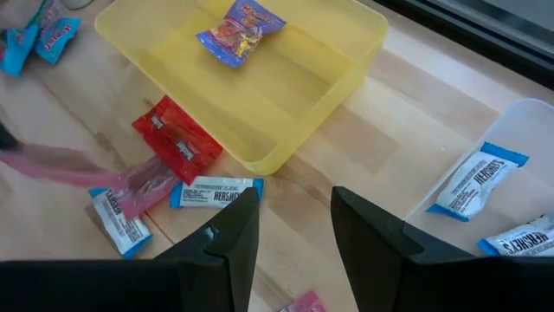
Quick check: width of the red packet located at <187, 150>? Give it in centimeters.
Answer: 5.1 cm
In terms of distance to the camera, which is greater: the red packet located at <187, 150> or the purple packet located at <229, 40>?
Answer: The purple packet
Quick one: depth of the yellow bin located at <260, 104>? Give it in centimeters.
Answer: 31.1 cm
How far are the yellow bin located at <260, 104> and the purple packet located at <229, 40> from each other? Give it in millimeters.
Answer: 88 mm
